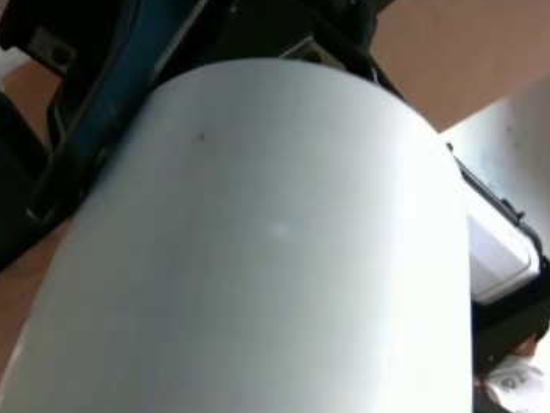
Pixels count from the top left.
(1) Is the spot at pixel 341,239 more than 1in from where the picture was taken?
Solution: Yes.
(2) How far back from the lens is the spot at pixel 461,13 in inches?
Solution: 31.0
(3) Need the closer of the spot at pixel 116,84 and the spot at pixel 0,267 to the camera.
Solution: spot at pixel 116,84
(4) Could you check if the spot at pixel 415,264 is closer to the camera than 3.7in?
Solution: Yes.
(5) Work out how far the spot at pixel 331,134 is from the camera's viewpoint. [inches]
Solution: 3.0
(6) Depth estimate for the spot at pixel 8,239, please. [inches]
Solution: 22.0
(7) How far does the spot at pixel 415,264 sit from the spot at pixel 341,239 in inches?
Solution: 0.5
